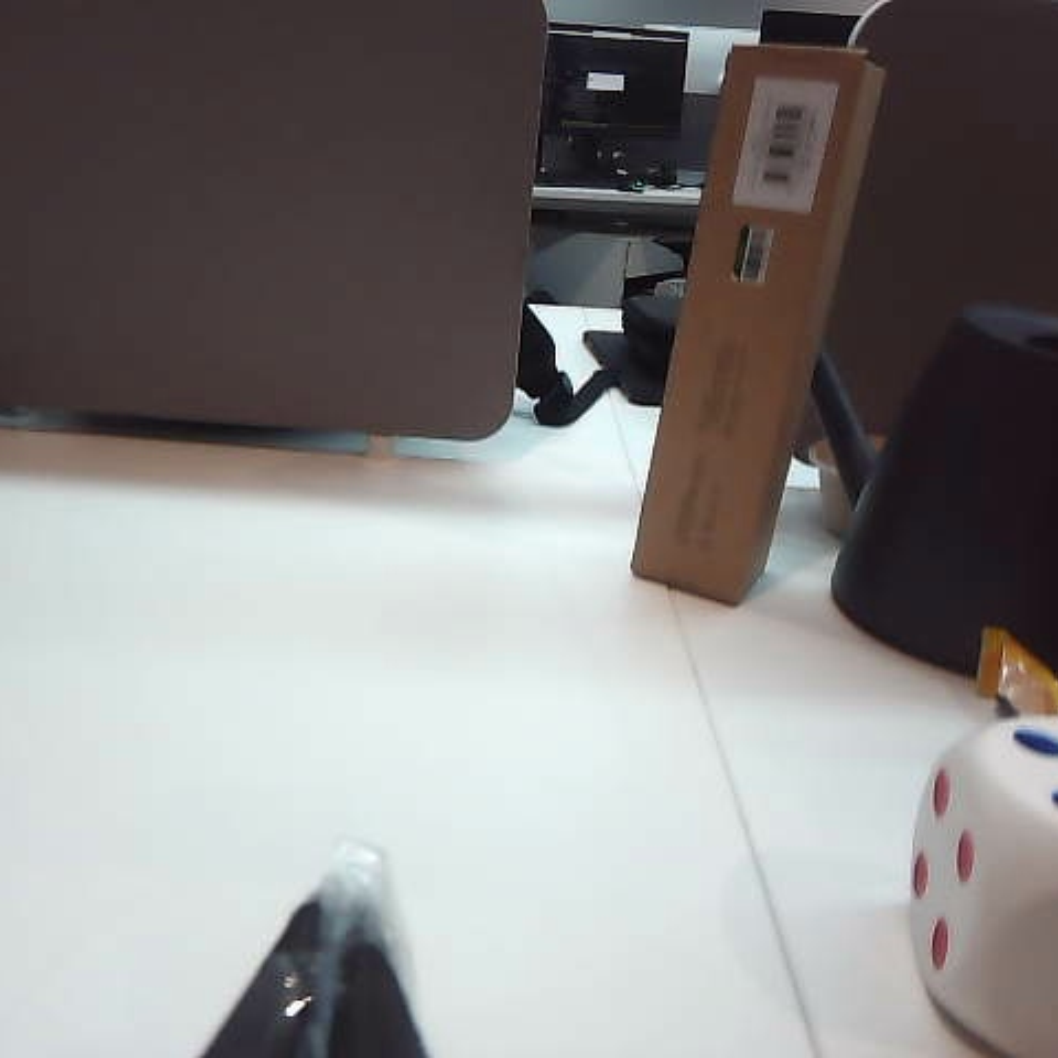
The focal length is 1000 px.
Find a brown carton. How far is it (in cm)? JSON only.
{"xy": [748, 331], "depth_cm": 52.9}
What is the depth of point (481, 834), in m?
0.382
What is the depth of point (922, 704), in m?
0.491
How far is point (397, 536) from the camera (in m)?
0.639
